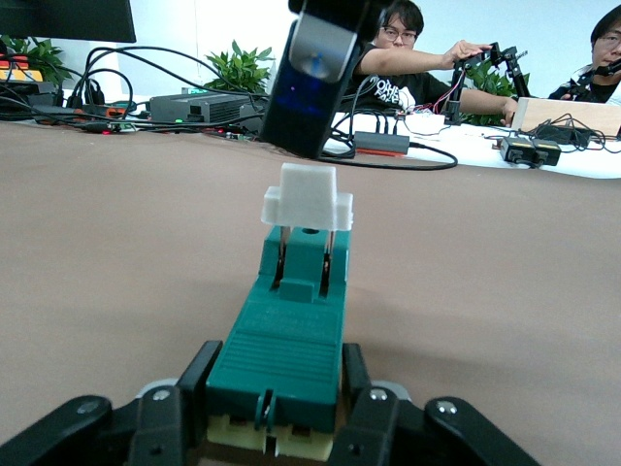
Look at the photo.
how far away is the point at [454, 276] from the camera in this shot
Answer in inches. Answer in a sentence.
The point at [454, 276] has a depth from the camera of 10 in.
the camera and the point at [516, 129] less than 27 in apart?
no
In this picture, how far from the camera is the point at [36, 263] (inches)? Answer in a sentence.
The point at [36, 263] sits 9 in from the camera.
In this picture, how far from the camera is the point at [365, 444] (inches)? Answer in a sentence.
From the lens, the point at [365, 444] is about 3 in away.
